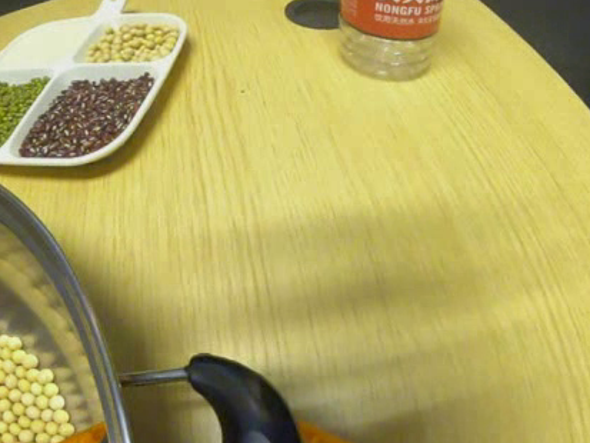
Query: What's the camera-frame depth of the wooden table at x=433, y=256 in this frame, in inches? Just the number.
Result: 7.7
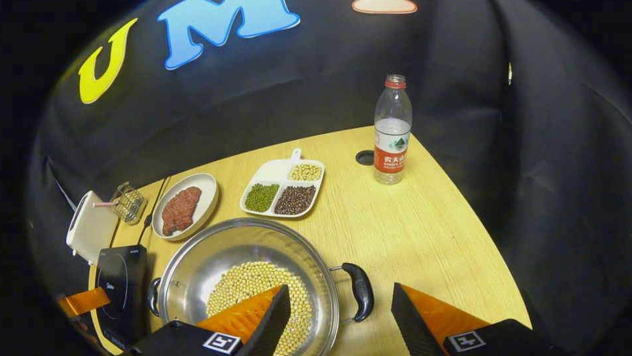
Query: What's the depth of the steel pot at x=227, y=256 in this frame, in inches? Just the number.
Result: 12.2
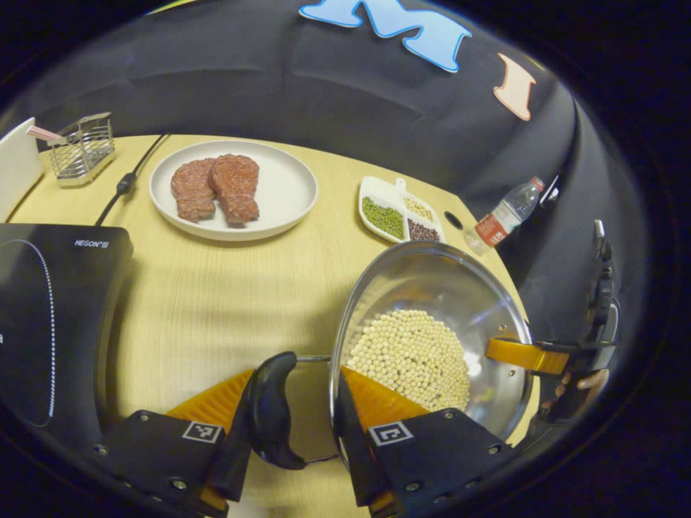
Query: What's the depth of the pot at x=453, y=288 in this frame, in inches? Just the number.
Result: 10.5
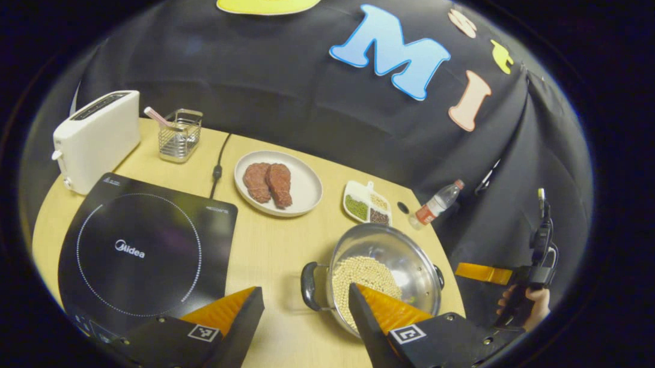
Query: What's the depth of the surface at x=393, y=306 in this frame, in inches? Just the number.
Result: 3.9
